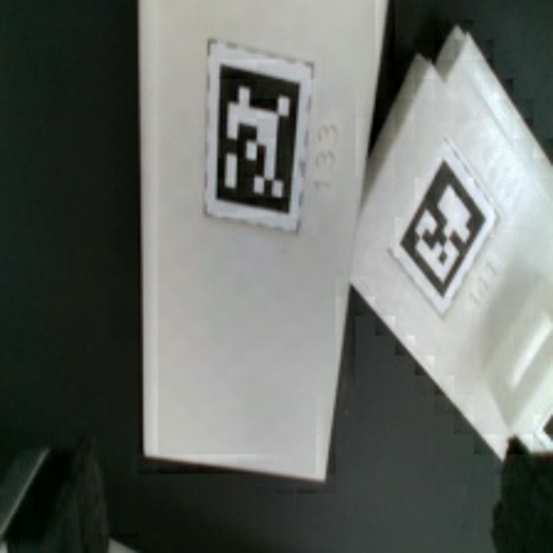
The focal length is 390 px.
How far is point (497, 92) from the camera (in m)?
0.117
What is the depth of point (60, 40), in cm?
12.1
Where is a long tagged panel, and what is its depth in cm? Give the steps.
Pixel: (248, 235)
Endpoints: (141, 240), (351, 240)
Size in the image = 351 − 141 = 210 px
Actual size ≈ 5.7 cm
Depth = focal length × actual size / size in the image = 390 × 5.7 / 210 = 10.6 cm
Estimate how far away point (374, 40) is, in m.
0.094
